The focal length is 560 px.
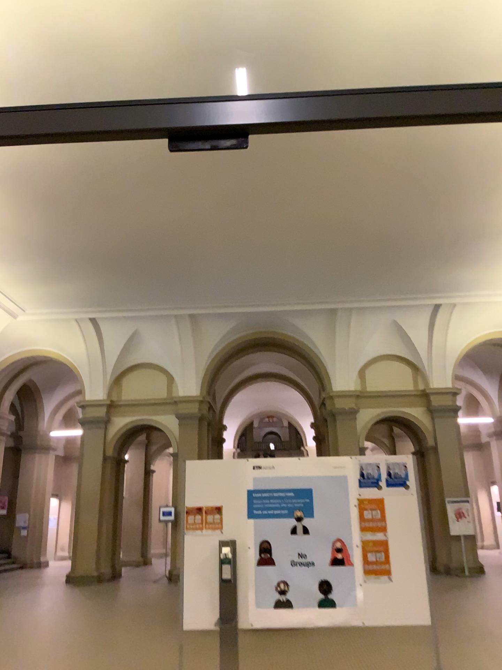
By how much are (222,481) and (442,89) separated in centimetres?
354

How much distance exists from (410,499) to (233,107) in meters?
3.63

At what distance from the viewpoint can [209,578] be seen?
4102 millimetres

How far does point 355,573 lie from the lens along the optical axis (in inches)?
161

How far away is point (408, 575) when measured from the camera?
13.3ft

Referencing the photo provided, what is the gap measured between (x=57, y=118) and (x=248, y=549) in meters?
3.57

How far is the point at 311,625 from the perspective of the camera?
13.1 ft

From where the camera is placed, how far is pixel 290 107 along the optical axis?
1.34 m

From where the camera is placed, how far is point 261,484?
4312 millimetres

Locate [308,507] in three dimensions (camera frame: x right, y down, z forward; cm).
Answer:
(45, 137, 425)

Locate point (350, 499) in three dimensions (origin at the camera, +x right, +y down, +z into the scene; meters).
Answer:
(0.77, 1.31, 4.25)

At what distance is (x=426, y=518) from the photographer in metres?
4.25

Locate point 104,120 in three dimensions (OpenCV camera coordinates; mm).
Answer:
(-352, -502, 1347)

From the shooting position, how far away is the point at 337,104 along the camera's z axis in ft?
4.37

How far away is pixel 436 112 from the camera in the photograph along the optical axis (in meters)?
1.33

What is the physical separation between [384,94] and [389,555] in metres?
3.63
